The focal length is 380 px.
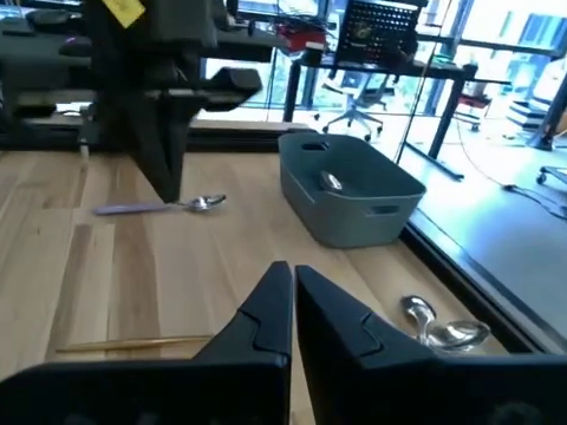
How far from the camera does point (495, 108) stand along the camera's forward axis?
4495 mm

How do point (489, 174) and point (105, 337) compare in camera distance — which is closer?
point (105, 337)

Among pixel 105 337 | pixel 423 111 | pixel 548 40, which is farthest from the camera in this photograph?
pixel 548 40

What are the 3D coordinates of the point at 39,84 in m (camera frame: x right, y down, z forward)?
(-0.144, -0.076, 0.217)

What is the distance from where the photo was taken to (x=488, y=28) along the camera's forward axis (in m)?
4.211

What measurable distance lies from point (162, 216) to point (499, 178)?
350.0 centimetres

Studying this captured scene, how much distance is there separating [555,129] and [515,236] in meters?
2.347

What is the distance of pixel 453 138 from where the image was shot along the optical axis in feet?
13.035

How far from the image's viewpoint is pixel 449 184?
3.091m

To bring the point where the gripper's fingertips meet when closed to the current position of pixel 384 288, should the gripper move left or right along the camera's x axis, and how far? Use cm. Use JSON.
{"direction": "right", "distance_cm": 10.7}

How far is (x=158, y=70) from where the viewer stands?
0.853 ft

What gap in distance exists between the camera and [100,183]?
52.9cm

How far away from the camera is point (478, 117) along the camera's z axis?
4.213m

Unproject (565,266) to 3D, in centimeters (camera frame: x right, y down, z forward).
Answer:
(162.3, 31.1, 226.9)

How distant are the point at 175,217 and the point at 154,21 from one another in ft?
0.974

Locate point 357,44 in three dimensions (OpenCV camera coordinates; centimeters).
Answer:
(44.2, -101.2, 231.7)

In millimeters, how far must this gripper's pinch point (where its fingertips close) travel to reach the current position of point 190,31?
188

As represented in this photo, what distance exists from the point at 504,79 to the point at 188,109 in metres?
5.212

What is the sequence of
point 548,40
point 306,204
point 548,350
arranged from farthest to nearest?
1. point 548,40
2. point 306,204
3. point 548,350

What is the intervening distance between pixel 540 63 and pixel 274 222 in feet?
17.522

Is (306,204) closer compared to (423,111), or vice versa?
(306,204)

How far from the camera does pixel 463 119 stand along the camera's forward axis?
4082 millimetres

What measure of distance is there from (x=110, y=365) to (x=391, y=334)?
1.90 inches

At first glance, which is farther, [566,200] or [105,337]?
[566,200]

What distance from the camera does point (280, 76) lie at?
129.52 inches

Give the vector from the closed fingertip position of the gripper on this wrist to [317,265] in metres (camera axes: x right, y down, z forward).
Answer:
(0.034, 0.042, 0.339)

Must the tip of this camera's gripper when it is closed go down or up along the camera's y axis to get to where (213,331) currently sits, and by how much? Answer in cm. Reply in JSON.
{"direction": "down", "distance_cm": 8.8}
